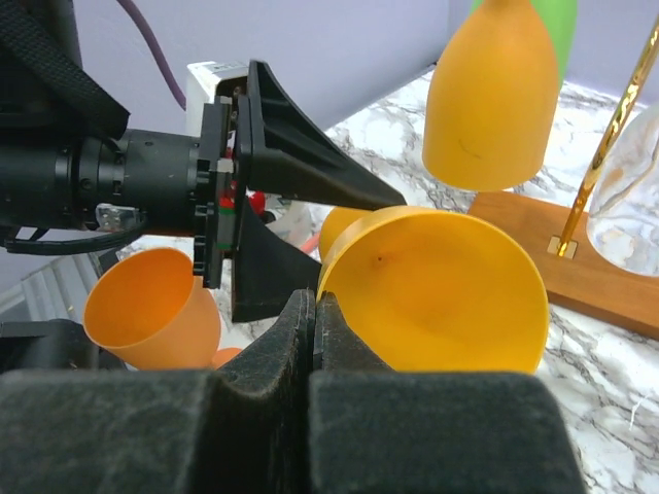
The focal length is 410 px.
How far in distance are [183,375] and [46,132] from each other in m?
0.191

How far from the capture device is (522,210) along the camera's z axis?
45.9cm

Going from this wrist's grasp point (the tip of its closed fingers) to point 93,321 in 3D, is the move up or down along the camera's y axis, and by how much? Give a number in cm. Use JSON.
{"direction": "down", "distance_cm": 3.0}

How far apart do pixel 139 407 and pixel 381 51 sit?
2.521 ft

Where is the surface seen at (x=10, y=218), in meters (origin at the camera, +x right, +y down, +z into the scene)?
(-0.147, -0.014, 0.182)

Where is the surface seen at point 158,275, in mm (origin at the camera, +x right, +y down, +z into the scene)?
(-135, 20, 310)

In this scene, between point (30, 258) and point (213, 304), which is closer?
point (213, 304)

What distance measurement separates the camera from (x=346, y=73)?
68.2cm

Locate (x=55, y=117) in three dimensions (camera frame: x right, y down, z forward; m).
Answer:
(-0.115, -0.055, 0.165)

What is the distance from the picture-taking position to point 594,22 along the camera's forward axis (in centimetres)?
57.5

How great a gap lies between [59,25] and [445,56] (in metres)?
0.198

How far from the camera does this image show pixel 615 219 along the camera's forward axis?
222 millimetres

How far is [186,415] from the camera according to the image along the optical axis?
0.032 meters

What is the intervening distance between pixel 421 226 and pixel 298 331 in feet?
0.268

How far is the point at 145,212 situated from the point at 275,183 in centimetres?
7.2

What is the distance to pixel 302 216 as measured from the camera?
19.73 inches

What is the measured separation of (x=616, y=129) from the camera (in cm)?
29.4

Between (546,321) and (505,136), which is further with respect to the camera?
(505,136)

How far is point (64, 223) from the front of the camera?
0.629 feet

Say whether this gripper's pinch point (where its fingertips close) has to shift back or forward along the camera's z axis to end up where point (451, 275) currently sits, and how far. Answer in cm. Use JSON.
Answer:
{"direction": "forward", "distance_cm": 2.2}

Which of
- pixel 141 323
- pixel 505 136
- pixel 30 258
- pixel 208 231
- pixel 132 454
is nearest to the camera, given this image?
pixel 132 454

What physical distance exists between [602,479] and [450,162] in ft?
0.886

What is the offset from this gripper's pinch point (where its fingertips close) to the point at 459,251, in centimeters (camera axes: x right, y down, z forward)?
(5.7, -1.9, 1.4)

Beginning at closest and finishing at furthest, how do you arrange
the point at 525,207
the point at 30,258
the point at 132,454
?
the point at 132,454 → the point at 525,207 → the point at 30,258

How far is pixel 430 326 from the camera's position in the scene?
7.02 inches

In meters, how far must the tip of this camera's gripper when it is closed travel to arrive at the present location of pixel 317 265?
0.111
